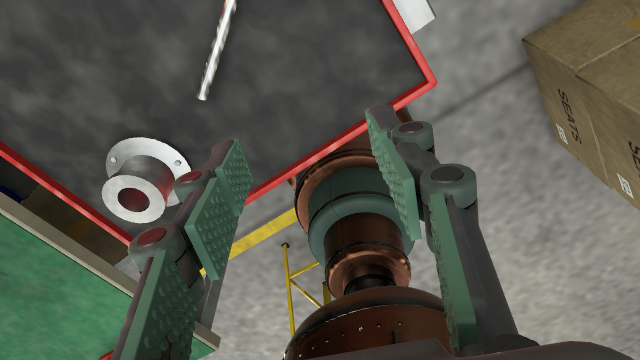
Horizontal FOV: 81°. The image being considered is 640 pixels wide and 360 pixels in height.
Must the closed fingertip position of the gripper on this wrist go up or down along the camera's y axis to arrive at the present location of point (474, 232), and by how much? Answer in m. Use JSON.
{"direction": "down", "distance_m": 0.021}

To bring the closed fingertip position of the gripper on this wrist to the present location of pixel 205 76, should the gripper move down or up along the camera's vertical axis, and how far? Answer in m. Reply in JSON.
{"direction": "up", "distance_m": 0.101}

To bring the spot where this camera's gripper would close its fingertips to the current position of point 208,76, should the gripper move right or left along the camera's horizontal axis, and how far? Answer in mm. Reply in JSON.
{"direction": "left", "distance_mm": 110}

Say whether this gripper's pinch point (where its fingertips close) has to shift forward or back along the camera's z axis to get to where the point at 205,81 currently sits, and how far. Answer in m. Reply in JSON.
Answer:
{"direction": "forward", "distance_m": 0.227}

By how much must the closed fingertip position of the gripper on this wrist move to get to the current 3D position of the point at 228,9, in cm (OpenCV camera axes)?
(-8.0, -15.4, 18.6)

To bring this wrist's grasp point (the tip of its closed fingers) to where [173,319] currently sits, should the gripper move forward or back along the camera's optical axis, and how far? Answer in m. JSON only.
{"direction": "back", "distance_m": 0.070}

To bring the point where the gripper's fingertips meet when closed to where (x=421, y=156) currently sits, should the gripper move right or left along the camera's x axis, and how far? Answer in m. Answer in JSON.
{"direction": "right", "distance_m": 0.041}

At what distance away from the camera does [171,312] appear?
0.102 metres

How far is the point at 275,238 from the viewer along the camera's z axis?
6.030ft

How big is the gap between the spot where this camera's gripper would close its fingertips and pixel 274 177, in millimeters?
315

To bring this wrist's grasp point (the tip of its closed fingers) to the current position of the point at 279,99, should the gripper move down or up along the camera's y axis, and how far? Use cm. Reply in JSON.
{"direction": "up", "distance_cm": 8.3}

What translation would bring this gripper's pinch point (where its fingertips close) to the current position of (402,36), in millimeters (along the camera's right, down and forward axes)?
(89, -137, 209)

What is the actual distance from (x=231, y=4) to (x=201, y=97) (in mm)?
103

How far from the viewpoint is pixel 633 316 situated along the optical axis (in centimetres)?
224.4

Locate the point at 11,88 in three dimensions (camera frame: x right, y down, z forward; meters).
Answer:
(-0.335, -0.099, 0.410)

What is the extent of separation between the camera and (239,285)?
2.026 m

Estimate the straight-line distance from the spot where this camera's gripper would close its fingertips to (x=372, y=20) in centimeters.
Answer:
26.4

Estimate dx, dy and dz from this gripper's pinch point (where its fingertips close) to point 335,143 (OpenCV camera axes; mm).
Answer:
(24, -36, 274)
